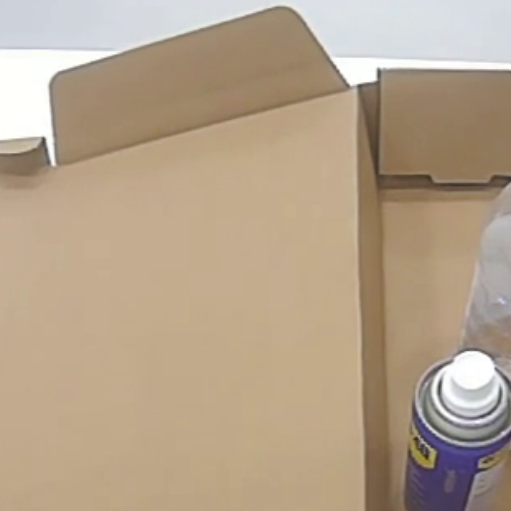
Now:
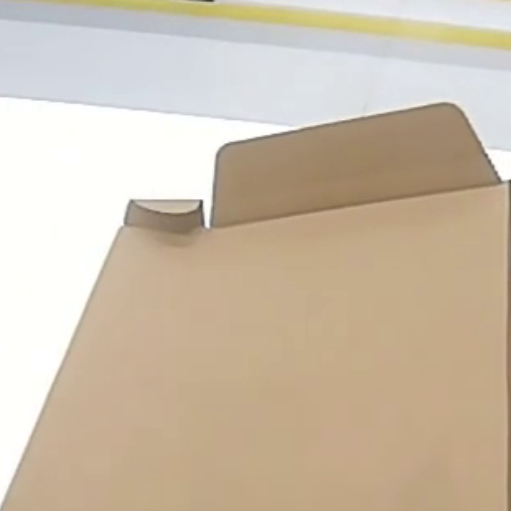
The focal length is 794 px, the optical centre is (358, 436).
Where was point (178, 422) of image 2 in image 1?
[33, 372]
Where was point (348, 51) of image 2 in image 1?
out of view
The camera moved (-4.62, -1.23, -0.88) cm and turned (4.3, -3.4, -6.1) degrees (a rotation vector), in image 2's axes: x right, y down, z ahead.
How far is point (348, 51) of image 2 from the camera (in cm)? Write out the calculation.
In image 1: out of view, so can't triangulate
Estimated depth ≈ 222.0 cm
